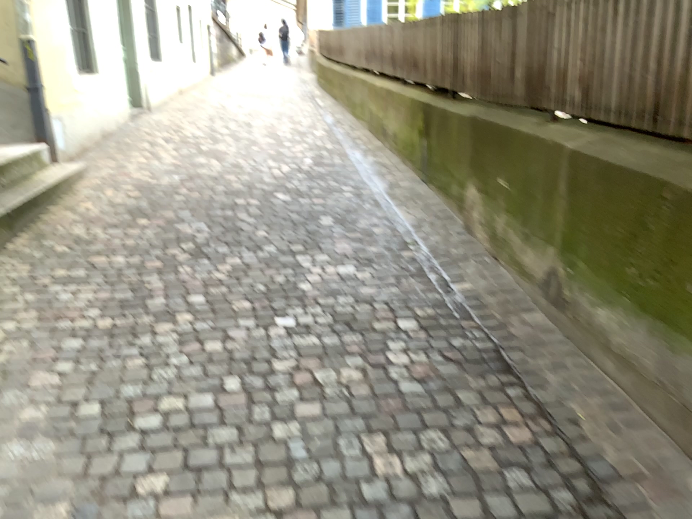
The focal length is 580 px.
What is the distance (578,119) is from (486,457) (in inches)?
65.4

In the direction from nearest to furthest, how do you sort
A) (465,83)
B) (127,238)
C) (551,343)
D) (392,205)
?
(551,343), (127,238), (465,83), (392,205)

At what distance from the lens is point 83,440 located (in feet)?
6.56

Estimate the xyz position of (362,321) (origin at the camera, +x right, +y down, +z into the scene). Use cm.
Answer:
(11, 31, 286)

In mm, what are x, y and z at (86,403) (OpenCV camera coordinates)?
(-964, 544, 2193)

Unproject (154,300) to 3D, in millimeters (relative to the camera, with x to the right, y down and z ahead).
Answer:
(-973, 211, 3018)

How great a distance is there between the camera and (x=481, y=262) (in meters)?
3.56

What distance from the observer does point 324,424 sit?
2.11 metres

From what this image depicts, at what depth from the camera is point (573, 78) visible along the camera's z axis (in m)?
2.74

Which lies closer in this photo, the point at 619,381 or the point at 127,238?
the point at 619,381

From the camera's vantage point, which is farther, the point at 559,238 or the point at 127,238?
the point at 127,238

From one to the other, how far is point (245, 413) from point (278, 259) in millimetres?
1533

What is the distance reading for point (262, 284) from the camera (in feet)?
10.6

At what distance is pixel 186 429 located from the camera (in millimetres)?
2064

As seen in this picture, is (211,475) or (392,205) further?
(392,205)

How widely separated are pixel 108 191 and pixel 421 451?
389cm

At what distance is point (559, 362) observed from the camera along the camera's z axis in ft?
8.23

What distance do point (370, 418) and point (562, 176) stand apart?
1.40m

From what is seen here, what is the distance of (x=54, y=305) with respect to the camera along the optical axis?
296 centimetres

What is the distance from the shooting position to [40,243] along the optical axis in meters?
3.76

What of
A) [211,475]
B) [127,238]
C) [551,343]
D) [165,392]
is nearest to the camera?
[211,475]

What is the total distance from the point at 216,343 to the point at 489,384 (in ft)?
3.96

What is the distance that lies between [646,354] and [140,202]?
3812 millimetres
